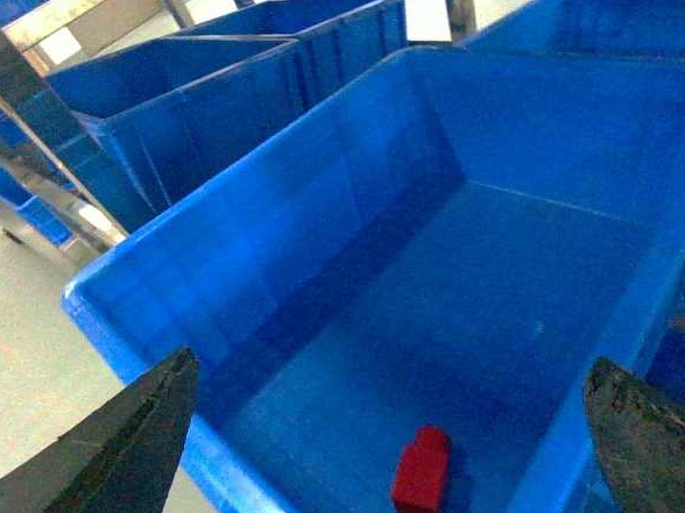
Q: How far ahead of your fingertips is the big blue crate seen at (475, 225), counting only the way the gripper faces, in cm? Return JSON.
A: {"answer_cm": 38.7}
Q: How far ahead of your fingertips is the red block seen at (422, 478), counting only the way the gripper faces, in cm? Return JSON.
A: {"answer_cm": 11.8}
Q: how far should the hand go to the side and up or down to be in front of the red block seen at (422, 478)
Use cm. Return JSON. Count right and up as positive.
A: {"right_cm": 3.9, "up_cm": -20.9}
Q: State the lateral offset of the big blue crate seen at (475, 225) with respect to the gripper tips. Use cm. Return JSON. Use signs: + is right.
A: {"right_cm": 12.6}
